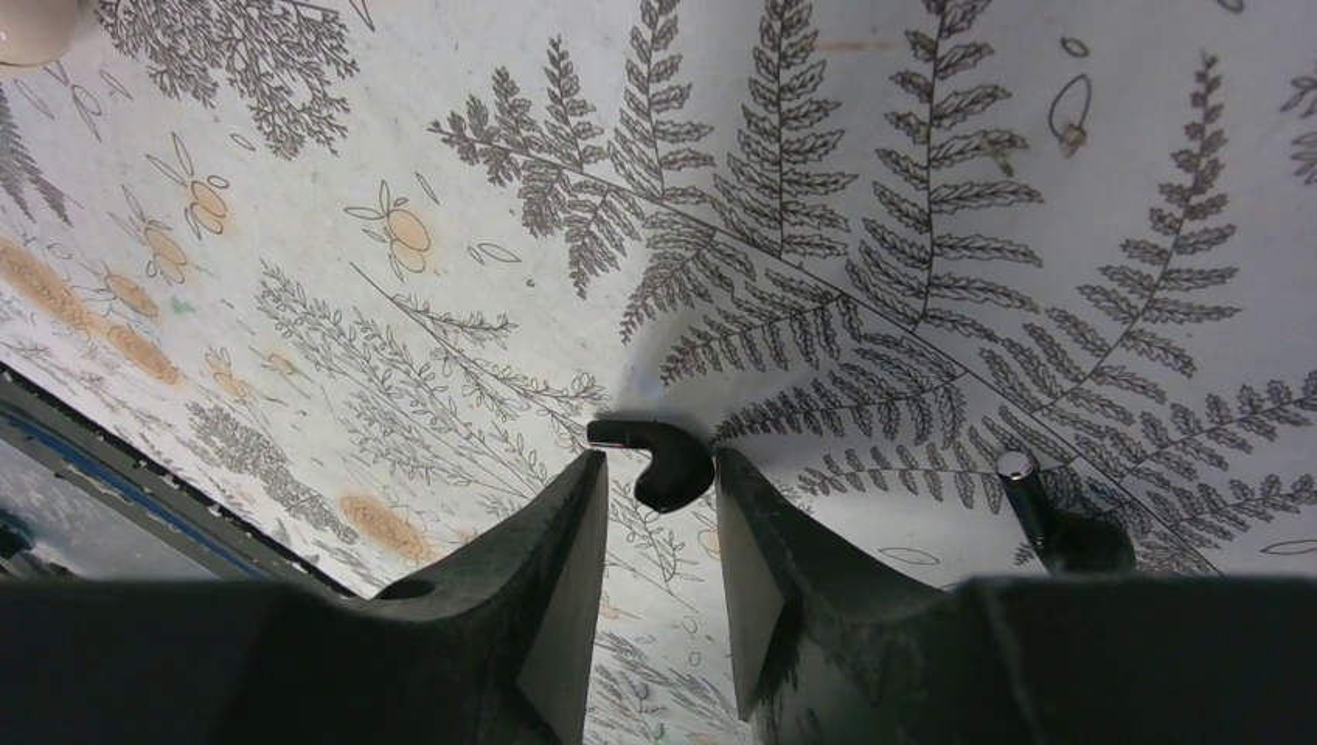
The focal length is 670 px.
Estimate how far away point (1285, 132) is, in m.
0.073
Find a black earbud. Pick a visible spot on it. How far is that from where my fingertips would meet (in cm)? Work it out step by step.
Where the fingertips would meet: at (661, 463), depth ≈ 14.9 cm
Black earbud: at (677, 469), depth ≈ 14.5 cm
Ahead = object depth − fingertip depth = 14.5 − 14.9 = -0.4 cm
Right of the fingertips ≈ 0.4 cm
Down from the fingertips ≈ 0.1 cm
Straight-line distance = √(ahead² + right² + down²) = √((-0.4)² + 0.4² + 0.1²) = 0.6 cm
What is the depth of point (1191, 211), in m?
0.082
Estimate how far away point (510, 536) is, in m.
0.093
